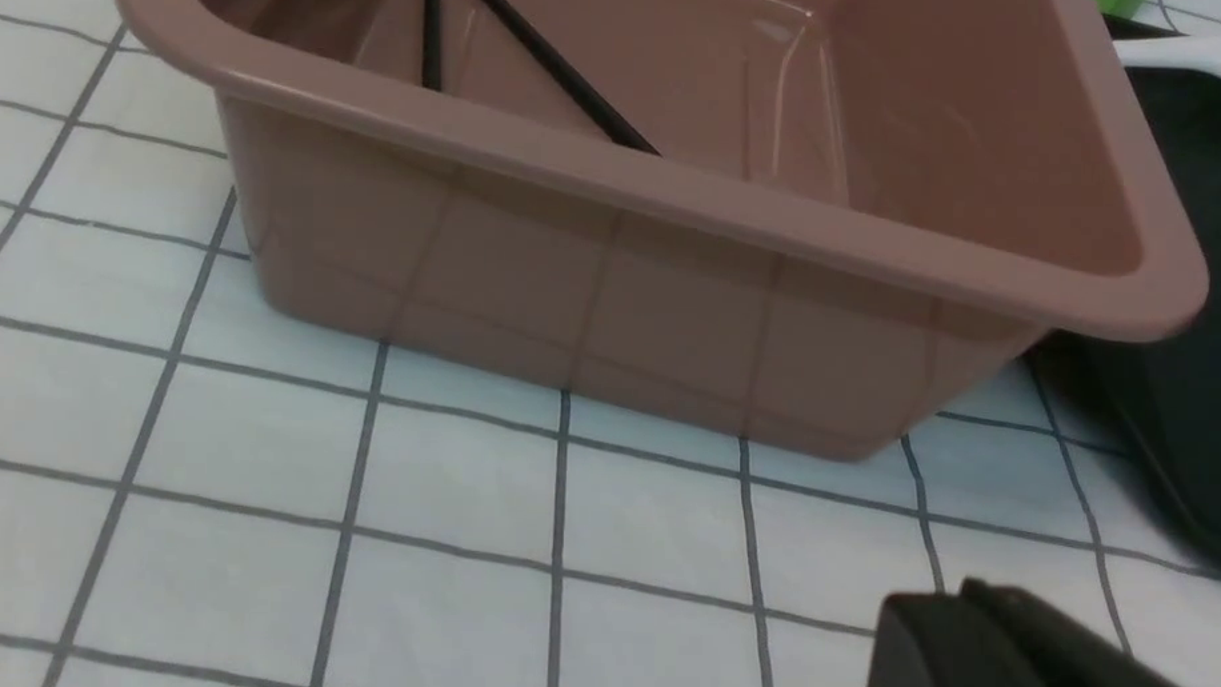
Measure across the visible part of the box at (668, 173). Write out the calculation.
Physical size ≈ 20.8 cm
Opposite edges: (233, 173), (1167, 173)
Apparent size = 1167 − 233 = 934 px
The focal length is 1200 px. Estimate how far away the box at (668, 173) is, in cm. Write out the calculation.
Depth = focal length × physical size / apparent size = 1200 × 20.8 / 934 = 26.7 cm
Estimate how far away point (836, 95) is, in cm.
44.3
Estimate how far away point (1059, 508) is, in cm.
32.0
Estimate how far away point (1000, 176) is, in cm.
31.7
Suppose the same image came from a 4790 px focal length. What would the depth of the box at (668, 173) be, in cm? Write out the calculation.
Depth = focal length × physical size / apparent size = 4790 × 20.8 / 934 = 106.7 cm
